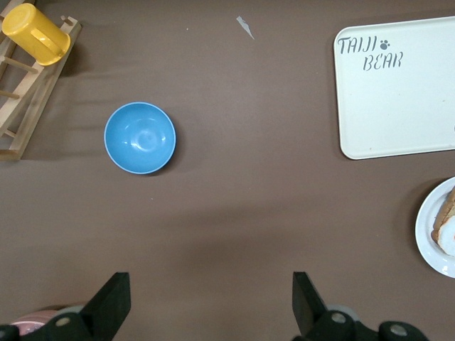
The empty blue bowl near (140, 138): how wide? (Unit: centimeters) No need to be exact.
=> About 13 centimeters
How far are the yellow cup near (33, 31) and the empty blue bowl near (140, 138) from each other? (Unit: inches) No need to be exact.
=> About 9 inches
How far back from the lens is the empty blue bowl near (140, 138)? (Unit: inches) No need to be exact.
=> About 22 inches
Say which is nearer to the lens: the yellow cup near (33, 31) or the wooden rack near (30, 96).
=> The yellow cup
